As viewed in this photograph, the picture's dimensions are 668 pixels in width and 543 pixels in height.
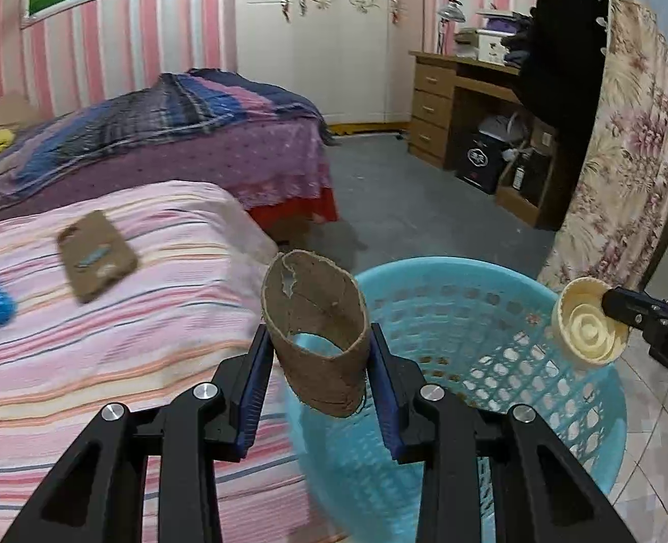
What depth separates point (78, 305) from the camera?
0.208 metres

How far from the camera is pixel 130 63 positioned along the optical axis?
5.677 ft

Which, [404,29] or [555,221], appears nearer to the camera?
[555,221]

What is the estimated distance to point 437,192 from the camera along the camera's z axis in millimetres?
1567

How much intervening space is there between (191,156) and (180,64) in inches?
80.35

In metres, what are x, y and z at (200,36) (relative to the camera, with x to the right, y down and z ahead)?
(-1.072, -1.921, 1.872)

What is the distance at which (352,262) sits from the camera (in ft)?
3.545

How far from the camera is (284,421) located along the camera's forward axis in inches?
6.50

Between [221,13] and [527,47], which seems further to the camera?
[221,13]

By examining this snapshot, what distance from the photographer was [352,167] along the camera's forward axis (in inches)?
70.63

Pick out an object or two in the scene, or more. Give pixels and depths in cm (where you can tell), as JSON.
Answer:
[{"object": "striped bedspread", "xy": [79, 365], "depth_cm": 16.5}, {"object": "flat brown card", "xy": [96, 255], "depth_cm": 24.3}, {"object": "cardboard tube", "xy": [314, 334]}, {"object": "blue basket", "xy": [495, 299], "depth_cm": 26.6}]

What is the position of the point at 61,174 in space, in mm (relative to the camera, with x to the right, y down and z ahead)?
(-735, -253, 582)

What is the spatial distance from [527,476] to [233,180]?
2.954ft

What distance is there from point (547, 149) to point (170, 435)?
5.251 ft

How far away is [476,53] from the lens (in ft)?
5.075

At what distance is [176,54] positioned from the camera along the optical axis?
6.164ft

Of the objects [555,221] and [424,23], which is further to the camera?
[424,23]

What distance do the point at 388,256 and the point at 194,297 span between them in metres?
0.947
